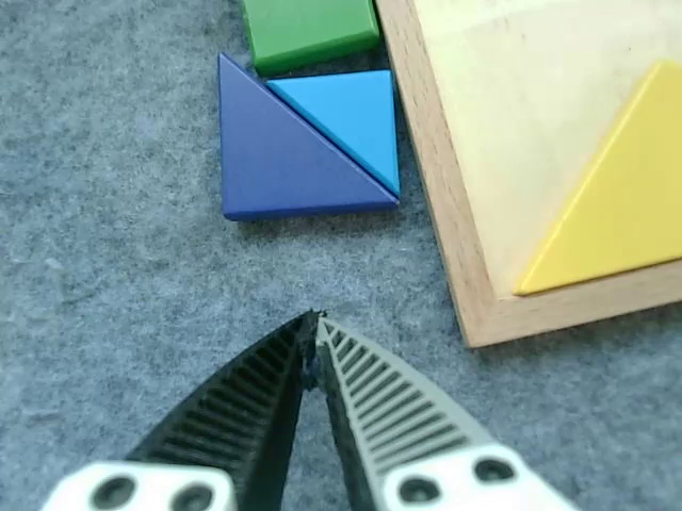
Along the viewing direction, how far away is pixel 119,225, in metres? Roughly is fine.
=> About 0.14 metres from the camera.
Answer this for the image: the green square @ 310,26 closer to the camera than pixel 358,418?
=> no
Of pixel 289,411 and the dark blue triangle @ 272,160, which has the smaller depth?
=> Pixel 289,411 is nearer the lens.
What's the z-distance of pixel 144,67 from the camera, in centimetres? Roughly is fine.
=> It's about 14 centimetres away.
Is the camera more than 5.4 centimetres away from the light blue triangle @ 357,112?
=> yes
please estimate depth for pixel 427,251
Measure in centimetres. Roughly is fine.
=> Close to 13 centimetres.
